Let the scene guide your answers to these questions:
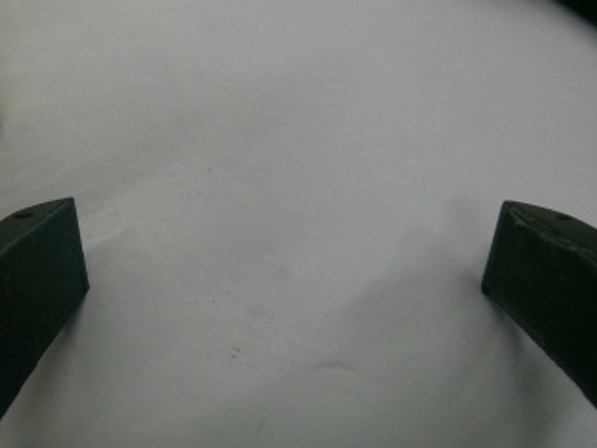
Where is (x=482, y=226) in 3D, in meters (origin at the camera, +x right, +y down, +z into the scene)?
(0.047, 0.001, 0.110)

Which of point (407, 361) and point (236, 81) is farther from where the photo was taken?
point (236, 81)

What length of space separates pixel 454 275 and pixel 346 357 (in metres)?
0.03

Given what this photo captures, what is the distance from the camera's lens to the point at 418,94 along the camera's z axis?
0.13 m

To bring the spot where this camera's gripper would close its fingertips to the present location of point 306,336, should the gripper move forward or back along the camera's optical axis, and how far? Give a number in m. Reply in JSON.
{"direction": "back", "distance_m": 0.021}

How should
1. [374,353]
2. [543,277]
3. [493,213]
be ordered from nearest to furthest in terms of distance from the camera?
1. [543,277]
2. [374,353]
3. [493,213]

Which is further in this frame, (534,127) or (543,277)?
(534,127)

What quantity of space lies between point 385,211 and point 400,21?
75mm

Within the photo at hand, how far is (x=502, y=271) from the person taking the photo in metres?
0.08

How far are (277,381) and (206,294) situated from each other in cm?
2.5

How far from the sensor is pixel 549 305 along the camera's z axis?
6.9cm

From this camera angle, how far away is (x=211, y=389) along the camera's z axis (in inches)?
3.33

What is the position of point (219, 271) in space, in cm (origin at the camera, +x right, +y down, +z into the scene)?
(-1.9, 1.1, 9.6)

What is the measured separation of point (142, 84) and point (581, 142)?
5.16 inches

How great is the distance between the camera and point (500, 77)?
5.31 inches

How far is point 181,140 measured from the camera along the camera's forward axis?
11.1 centimetres

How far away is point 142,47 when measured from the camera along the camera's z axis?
125 millimetres

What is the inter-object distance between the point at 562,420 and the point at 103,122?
133mm

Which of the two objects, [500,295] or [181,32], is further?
[181,32]

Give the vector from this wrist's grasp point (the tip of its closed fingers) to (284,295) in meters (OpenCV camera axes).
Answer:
(-0.003, 0.010, -0.018)

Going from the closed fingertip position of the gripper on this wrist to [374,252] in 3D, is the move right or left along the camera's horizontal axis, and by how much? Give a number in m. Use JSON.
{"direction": "right", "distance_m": 0.019}

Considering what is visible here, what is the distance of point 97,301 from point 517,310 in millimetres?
86

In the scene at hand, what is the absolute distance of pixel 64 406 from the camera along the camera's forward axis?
8.0cm

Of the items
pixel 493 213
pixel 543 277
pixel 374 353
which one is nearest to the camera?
pixel 543 277

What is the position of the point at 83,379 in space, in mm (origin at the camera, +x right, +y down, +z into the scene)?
(-46, 34, 82)

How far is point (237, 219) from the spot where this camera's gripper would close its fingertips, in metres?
0.02

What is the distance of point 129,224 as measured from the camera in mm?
98
